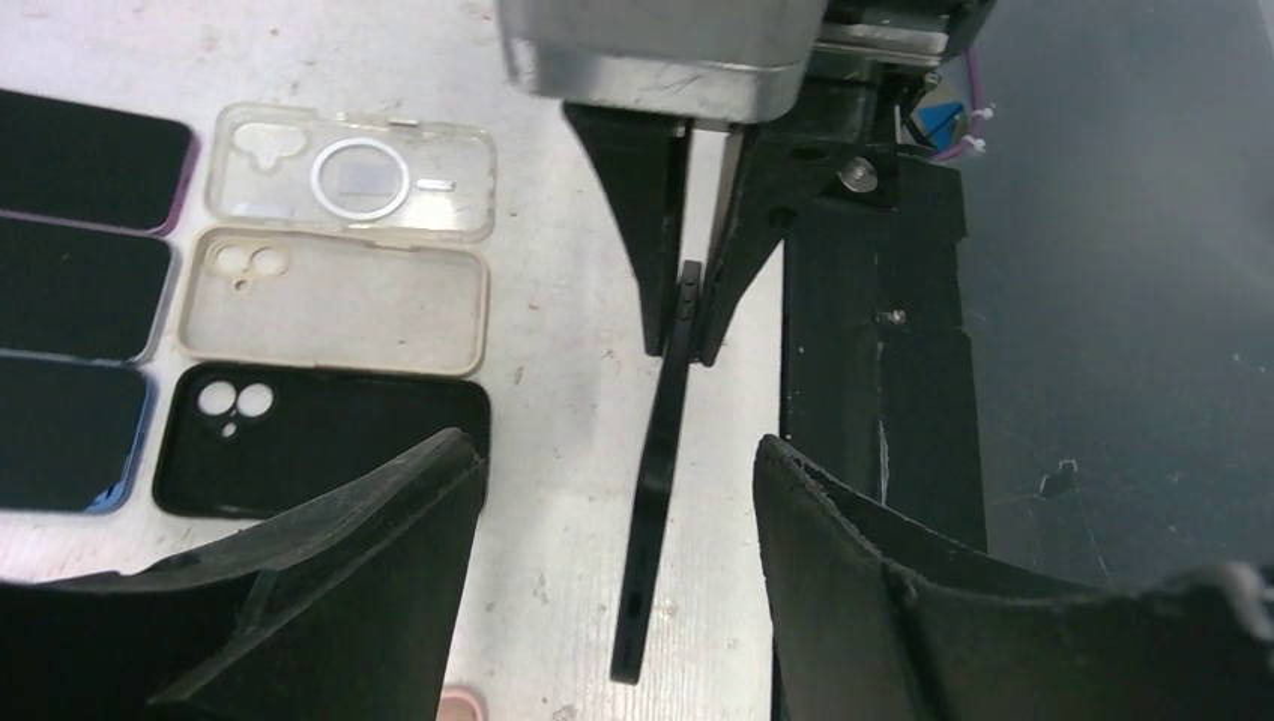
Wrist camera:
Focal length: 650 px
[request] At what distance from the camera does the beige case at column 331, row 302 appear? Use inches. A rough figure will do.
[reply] The camera is 14in from the beige case at column 331, row 302.
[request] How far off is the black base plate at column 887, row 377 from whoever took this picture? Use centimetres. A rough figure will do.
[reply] Close to 42cm.
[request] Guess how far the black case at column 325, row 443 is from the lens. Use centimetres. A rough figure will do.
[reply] It's roughly 33cm from the lens.
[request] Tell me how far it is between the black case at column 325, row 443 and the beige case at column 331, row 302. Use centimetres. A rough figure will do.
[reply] Close to 8cm.
